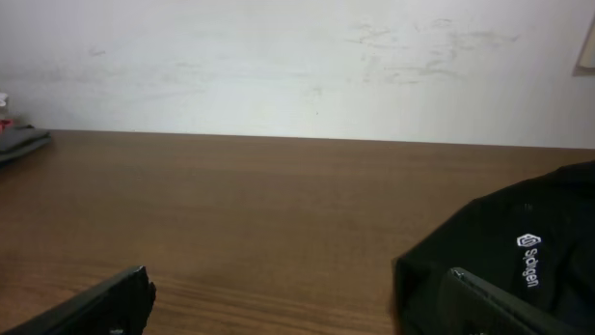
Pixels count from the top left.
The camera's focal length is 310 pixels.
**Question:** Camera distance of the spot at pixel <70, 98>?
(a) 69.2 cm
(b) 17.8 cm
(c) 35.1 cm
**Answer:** a

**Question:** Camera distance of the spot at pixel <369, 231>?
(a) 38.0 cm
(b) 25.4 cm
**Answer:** a

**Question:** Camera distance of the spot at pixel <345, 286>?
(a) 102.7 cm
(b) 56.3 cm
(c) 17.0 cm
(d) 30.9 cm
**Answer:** d

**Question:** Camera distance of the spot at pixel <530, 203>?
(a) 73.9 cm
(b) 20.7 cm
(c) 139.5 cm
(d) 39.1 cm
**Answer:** d

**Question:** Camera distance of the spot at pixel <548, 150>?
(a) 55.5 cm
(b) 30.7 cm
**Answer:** a

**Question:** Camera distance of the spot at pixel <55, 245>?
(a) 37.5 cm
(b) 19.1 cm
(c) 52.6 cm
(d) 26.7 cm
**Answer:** a

